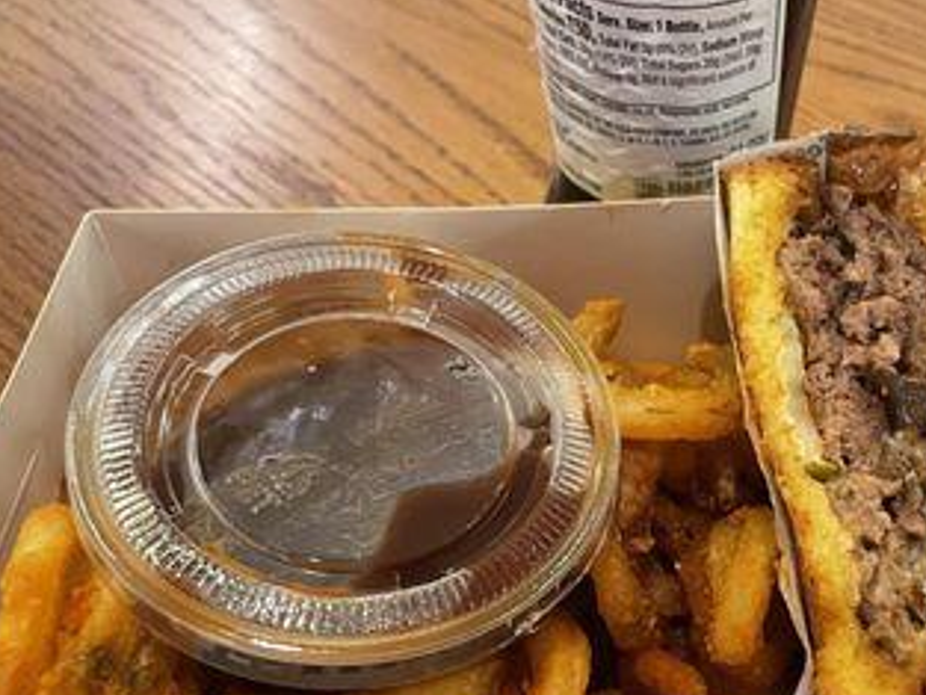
Question: Work out how far the brown dipping sauce at 362,453 is from the beef patty at 903,427. (in cm)
Answer: 7.8 centimetres.

Question: I'd like the distance from the camera to the beef patty at 903,427. (in cm)
Answer: 32.9 centimetres.

Question: What is the distance between the camera and the texas toast sandwich at 894,448? (in cm)
Answer: 32.7 centimetres.

Question: Any idea how far the texas toast sandwich at 894,448 is from the plastic lid at 344,459? (in cm)
Answer: 7.8 centimetres.

